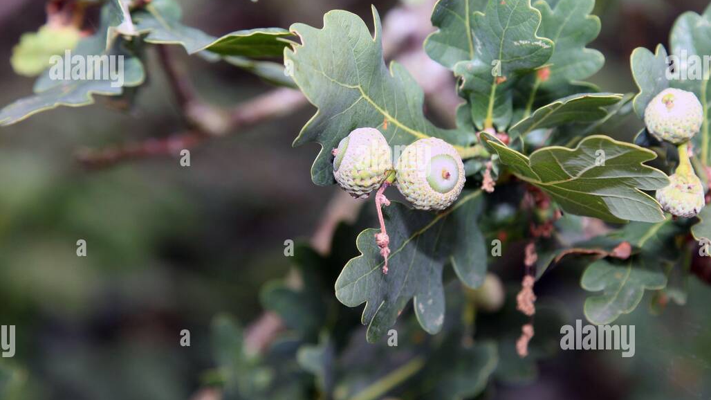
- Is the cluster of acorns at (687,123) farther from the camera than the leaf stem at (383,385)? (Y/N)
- N.
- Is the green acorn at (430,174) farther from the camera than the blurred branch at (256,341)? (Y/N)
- N.
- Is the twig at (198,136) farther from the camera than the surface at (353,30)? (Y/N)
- Y.
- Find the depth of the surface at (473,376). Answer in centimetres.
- 30.9 cm.
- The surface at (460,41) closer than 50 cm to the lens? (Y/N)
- Y.
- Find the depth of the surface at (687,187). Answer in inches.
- 9.2 in.
